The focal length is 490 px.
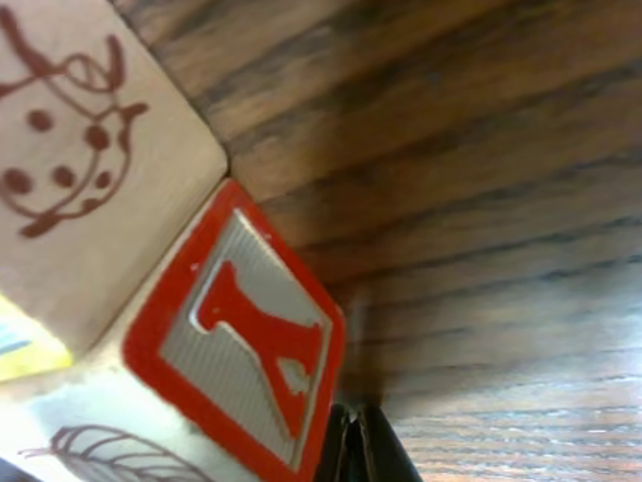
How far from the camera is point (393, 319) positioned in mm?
76

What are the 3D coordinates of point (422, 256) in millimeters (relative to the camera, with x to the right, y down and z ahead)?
(14, 2, 66)

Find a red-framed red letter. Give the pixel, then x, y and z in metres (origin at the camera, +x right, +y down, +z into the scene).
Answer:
(242, 351), at (-0.009, 0.012, 0.055)

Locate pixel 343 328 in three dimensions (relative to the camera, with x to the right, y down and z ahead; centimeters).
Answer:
(0.4, 1.4, 7.7)

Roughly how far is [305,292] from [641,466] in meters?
0.068

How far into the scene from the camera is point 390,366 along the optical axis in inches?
3.32

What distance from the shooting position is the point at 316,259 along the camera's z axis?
0.072m

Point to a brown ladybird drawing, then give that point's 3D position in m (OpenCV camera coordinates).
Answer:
(23, 147), at (-0.026, -0.008, 0.044)

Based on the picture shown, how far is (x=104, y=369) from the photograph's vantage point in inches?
1.70

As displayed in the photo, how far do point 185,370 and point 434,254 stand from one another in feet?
0.114

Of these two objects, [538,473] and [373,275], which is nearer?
[373,275]

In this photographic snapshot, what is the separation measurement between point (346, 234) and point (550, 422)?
0.164 feet

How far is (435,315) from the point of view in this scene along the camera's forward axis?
72 millimetres

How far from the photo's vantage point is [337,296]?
7.7cm

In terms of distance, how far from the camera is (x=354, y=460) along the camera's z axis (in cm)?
7.6

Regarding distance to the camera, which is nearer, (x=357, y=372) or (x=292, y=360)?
(x=292, y=360)

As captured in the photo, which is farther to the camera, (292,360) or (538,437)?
(538,437)

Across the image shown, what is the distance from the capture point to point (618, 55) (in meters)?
0.043

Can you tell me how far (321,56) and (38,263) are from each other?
3.3 cm
